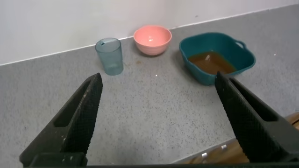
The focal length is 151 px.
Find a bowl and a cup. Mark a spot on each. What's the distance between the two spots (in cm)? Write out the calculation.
Bowl: at (152, 39), depth: about 64.1 cm
Cup: at (109, 56), depth: about 48.2 cm
Offset across the image: about 17.5 cm
Depth offset = 64.1 - 48.2 = 15.9 cm
Straight-line distance = sqrt(offset across the image^2 + depth offset^2) = sqrt(17.5^2 + 15.9^2) = 23.6 cm
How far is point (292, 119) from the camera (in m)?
0.416
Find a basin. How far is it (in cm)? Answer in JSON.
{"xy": [217, 57], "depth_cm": 57.9}
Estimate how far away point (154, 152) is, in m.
0.371
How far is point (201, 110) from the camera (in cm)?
44.5
